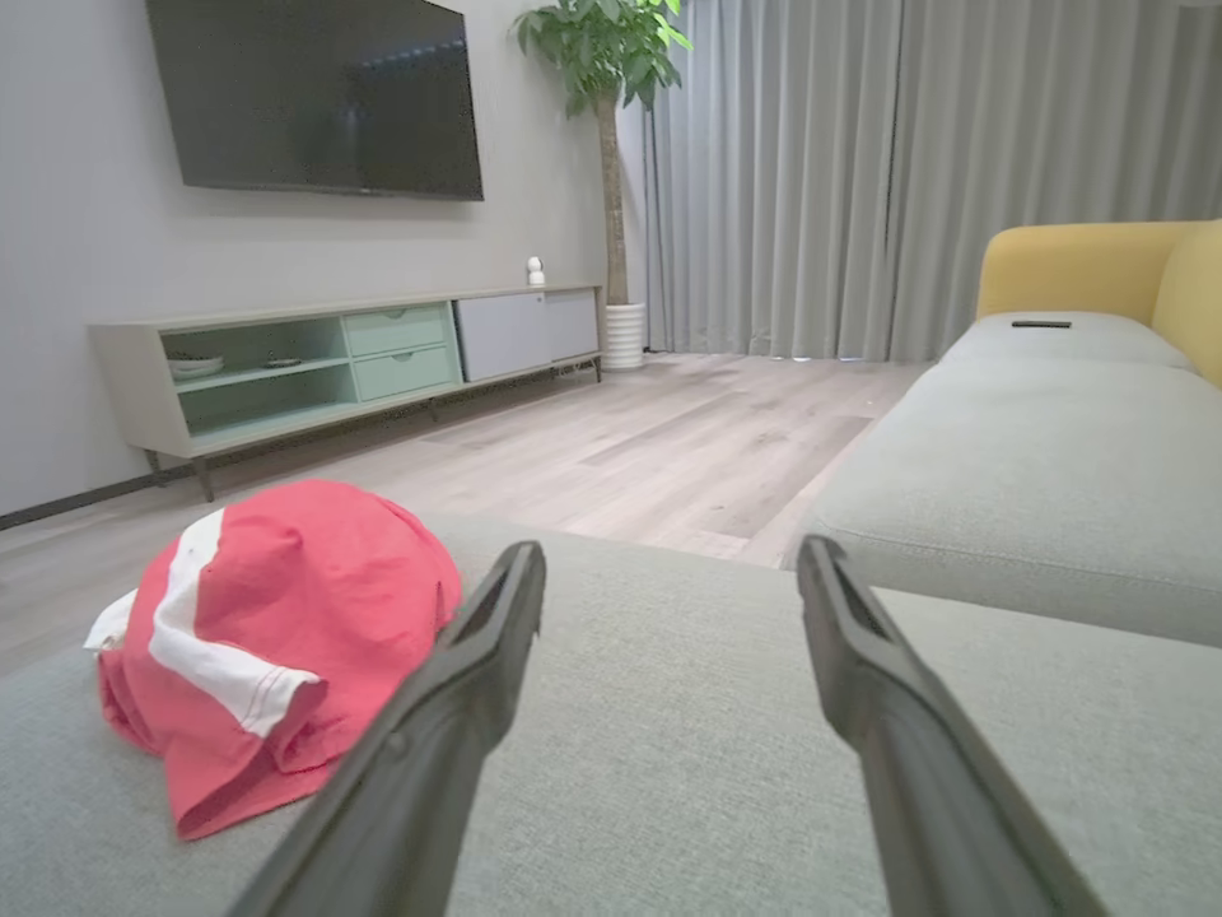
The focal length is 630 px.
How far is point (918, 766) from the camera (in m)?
0.065
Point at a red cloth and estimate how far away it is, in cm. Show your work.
Position in the image: (297, 596)
Edge pixels: (164, 764), (378, 498)
Size in pixels = √((378 − 164)² + (764 − 498)²) = 341 px
Real size ≈ 18.1 cm
Depth = focal length × real size ÷ size in pixels = 630 × 18.1 ÷ 341 = 33.4 cm
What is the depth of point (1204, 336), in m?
1.426
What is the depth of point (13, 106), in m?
1.454
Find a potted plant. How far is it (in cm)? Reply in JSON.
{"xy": [602, 40], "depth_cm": 288.9}
